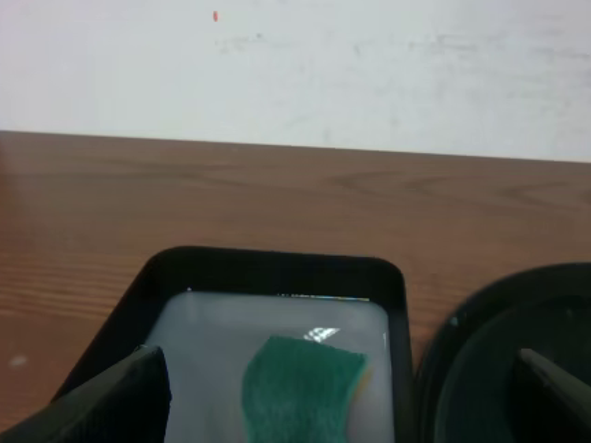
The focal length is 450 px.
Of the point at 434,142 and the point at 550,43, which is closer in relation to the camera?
the point at 550,43

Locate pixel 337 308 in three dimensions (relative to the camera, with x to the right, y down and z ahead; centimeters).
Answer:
(3.3, 6.6, 34.0)

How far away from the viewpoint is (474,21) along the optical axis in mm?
491

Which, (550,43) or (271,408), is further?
(550,43)

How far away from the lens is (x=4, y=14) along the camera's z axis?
58.3 centimetres

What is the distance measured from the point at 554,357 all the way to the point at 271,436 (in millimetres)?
202

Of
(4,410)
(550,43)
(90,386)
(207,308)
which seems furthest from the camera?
(550,43)

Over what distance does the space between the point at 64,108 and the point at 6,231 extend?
25.7 centimetres

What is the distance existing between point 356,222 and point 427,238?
7.3cm

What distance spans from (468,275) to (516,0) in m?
0.327

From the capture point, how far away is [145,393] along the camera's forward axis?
0.089 m

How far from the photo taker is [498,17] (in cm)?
48.4

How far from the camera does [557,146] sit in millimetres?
551

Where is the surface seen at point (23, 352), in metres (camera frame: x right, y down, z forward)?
(-0.184, 0.089, 0.321)

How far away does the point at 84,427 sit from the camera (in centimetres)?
6.9

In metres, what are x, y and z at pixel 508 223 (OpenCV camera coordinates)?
(0.221, 0.002, 0.442)

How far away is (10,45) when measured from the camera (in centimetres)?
60.5

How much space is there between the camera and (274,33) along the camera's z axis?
0.539 m

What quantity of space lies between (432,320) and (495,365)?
0.057m

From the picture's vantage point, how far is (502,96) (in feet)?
1.738

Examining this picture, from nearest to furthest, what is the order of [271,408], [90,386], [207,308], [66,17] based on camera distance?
[90,386] < [271,408] < [207,308] < [66,17]

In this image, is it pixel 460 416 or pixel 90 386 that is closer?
pixel 90 386

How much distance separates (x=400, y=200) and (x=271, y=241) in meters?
0.157
